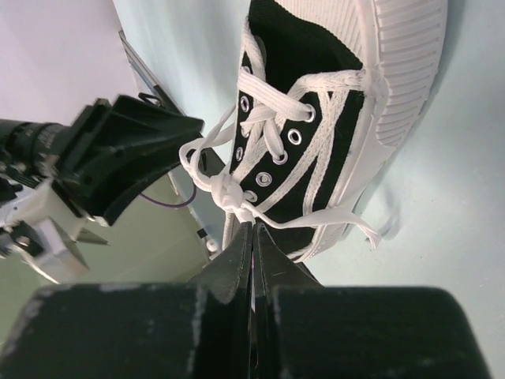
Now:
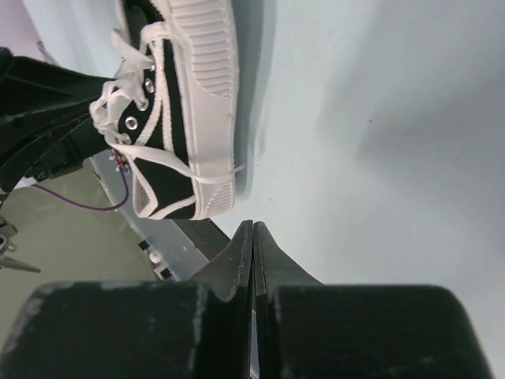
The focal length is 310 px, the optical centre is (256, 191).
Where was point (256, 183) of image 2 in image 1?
[354, 228]
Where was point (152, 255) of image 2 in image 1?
[209, 243]
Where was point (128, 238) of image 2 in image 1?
[184, 215]
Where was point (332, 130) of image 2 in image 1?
[493, 215]
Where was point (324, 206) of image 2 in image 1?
[449, 284]
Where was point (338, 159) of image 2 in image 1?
[490, 246]
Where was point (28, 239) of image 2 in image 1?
hidden
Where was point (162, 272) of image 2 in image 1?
hidden
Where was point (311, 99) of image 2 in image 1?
[468, 171]
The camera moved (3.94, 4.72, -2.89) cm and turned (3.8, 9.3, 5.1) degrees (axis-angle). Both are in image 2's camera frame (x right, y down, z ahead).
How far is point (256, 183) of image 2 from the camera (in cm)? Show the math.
Same point in image 1: (354, 228)
Lens distortion: small
Corrected for the turn = (354, 228) rotated by (-3.8, -9.3, -5.1) degrees = (305, 241)
Disparity in y = 241 - 183 = 58 px
Pixels from centre = 241 - 191 = 50 px
Depth = (focal length * move down - pixels from centre * move ahead) / disparity = (310 * 4.72 - 50 * (-2.89)) / 58 = (1463.2 - (-144.5)) / 58 = 1607.7 / 58 = 27.7 cm
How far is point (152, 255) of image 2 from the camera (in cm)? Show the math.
Same point in image 1: (209, 243)
Lens distortion: small
Corrected for the turn = (209, 243) rotated by (-3.8, -9.3, -5.1) degrees = (161, 273)
Disparity in y = 273 - 255 = 18 px
Pixels from centre = 273 - 191 = 82 px
Depth = (focal length * move down - pixels from centre * move ahead) / disparity = (310 * 4.72 - 82 * (-2.89)) / 18 = (1463.2 - (-236.98)) / 18 = 1700.18 / 18 = 94.5 cm
